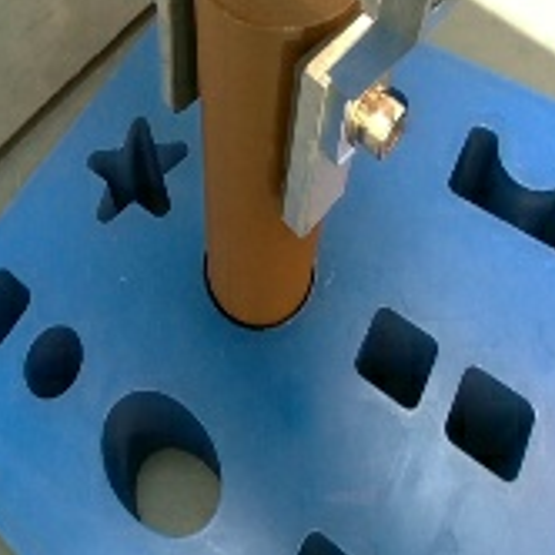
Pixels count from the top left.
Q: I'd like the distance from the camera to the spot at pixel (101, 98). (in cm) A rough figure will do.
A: That's 24 cm.
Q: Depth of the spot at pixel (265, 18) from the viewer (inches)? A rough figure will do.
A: That's 5 in.
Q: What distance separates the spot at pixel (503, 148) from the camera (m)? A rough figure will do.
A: The spot at pixel (503, 148) sits about 0.23 m away.
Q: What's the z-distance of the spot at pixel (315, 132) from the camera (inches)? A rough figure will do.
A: 5 in from the camera.
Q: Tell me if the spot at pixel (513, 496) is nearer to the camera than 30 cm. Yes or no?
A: Yes.
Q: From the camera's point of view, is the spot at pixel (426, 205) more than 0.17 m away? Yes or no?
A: Yes.
